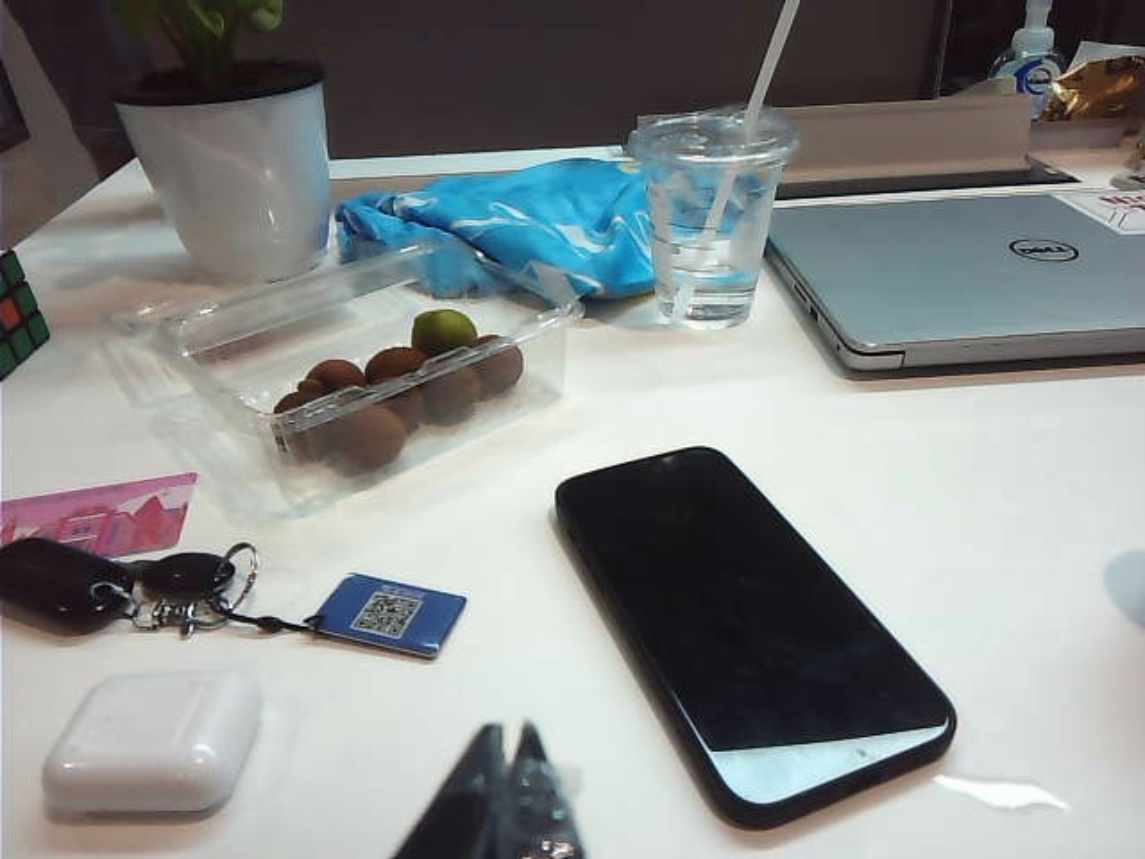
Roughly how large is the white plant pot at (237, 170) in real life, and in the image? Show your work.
Real size ≈ 13.2 cm
Opposite edges: (218, 71), (232, 278)
Size in pixels = √((232 − 218)² + (278 − 71)²) = 207 px
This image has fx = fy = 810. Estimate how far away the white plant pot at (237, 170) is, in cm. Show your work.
Distance = focal length × real size / size in pixels = 810 × 13.2 / 207 = 51.7 cm
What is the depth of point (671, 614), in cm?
28.6
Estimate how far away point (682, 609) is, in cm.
28.7
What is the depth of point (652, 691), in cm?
26.9
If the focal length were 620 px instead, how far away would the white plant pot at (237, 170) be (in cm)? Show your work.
Distance = focal length × real size / size in pixels = 620 × 13.2 / 207 = 39.5 cm
